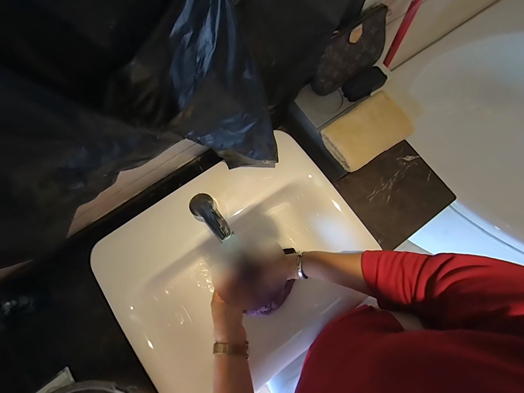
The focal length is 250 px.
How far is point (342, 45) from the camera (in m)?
0.525
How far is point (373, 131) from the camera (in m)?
0.529
